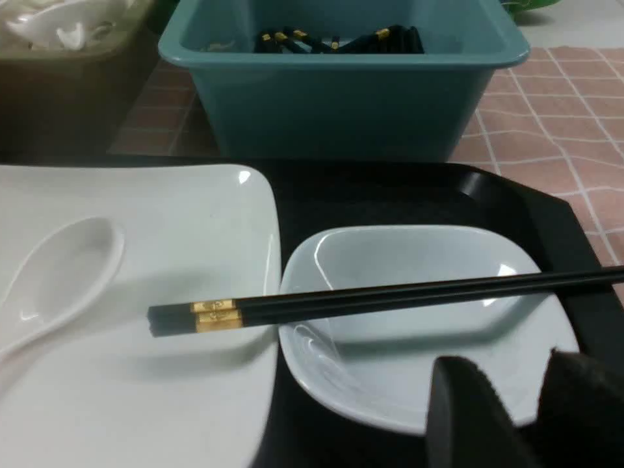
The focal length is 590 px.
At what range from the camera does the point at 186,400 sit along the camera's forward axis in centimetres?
26.5

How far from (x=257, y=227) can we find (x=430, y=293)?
11.9cm

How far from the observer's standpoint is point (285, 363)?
0.281 m

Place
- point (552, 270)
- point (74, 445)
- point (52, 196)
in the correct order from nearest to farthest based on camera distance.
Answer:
1. point (74, 445)
2. point (552, 270)
3. point (52, 196)

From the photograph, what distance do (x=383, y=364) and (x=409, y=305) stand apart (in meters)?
0.032

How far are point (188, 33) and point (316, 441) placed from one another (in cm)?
27.8

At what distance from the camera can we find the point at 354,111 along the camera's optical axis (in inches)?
15.55

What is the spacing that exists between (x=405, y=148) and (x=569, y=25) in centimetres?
35.6

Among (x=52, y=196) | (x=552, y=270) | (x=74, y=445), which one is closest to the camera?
(x=74, y=445)

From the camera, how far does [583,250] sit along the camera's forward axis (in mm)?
324

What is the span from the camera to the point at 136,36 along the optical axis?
40.2cm

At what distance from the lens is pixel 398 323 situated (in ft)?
1.005

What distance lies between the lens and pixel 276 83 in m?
0.374

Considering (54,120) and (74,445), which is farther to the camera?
(54,120)

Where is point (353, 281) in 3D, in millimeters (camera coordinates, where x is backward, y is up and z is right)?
(-320, -26, 22)

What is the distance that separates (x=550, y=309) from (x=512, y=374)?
3.8 centimetres

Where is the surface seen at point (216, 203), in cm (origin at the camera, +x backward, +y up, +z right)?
(-37.5, 2.0, -6.1)

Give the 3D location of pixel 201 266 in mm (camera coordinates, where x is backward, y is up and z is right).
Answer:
(-333, -18, -63)

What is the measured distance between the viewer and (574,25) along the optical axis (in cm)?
65.9

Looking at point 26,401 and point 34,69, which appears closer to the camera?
point 26,401

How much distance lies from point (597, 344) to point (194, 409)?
0.184 meters

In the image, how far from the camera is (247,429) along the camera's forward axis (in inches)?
9.55

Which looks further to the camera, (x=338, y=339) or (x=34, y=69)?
(x=34, y=69)
